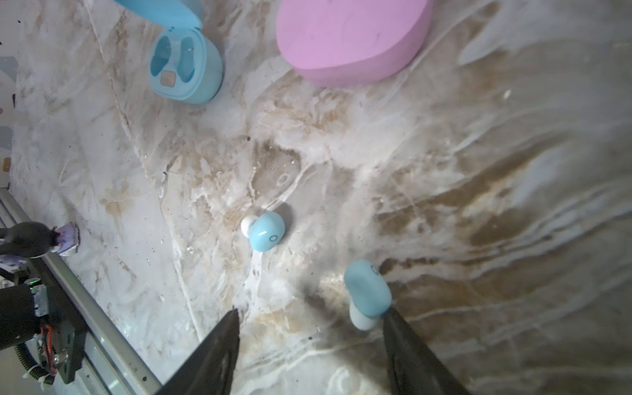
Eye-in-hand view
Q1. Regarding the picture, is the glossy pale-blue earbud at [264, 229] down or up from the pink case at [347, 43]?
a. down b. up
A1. a.

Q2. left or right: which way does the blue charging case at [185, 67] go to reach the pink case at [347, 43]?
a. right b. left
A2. a.

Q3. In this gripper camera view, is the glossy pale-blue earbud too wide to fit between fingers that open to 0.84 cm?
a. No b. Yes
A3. b.

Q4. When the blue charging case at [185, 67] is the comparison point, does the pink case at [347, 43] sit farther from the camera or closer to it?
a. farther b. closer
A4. b.

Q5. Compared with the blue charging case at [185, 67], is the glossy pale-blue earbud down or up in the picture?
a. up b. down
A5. b.

